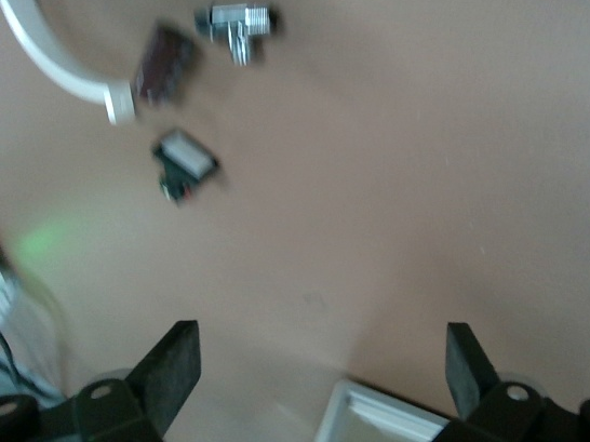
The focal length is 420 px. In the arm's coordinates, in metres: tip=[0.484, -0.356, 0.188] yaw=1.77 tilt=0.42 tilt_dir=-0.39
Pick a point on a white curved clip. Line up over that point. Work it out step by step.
White curved clip: pixel (32, 31)
Spot straight below the gripper: (394, 164)
Offset right in the image ≈ -0.308 m
Offset up in the image ≈ 0.101 m
Image right, in the arm's axes = (cos(yaw), sin(yaw)) = (cos(1.77), sin(1.77)) = (-0.198, 0.980)
Image up, in the arm's axes = (-sin(yaw), cos(yaw)) = (-0.980, -0.198)
Move = offset right × image right + offset up × image up = -0.308 × (-0.198, 0.980) + 0.101 × (-0.980, -0.198) = (-0.038, -0.322) m
Target = tip + move = (0.484, -0.356) + (-0.038, -0.322) = (0.446, -0.678) m
Distance to move = √((-0.038)² + (-0.322)²) = 0.324 m
Lined up before moving (within 0.02 m)? 0.324 ≥ 0.02, so no
